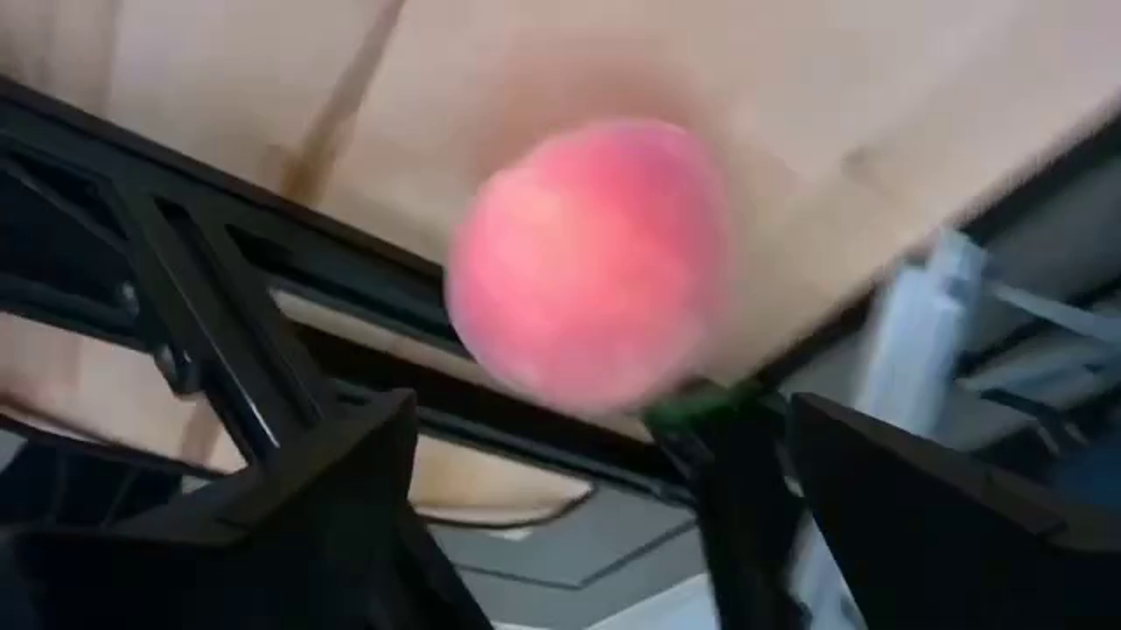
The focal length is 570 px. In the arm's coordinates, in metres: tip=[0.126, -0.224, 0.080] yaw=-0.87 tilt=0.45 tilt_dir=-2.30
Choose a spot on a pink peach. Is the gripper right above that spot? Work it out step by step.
Pink peach: pixel (587, 263)
Where the gripper would land: (597, 293)
Gap right in the image ≈ -0.003 m
Gap up in the image ≈ 0.005 m
Image right, in the arm's axes = (cos(yaw), sin(yaw)) = (cos(-0.87), sin(-0.87)) = (0.645, -0.764)
Image up, in the arm's axes = (-sin(yaw), cos(yaw)) = (0.764, 0.645)
Move = gap right × image right + gap up × image up = -0.003 × (0.645, -0.764) + 0.005 × (0.764, 0.645) = (0.002, 0.006) m
New position = tip + move = (0.126, -0.224) + (0.002, 0.006) = (0.128, -0.218) m
Length of the move = √(0.002² + 0.006²) = 0.006 m
Lined up (within 0.02 m)? 0.006 < 0.02, so yes
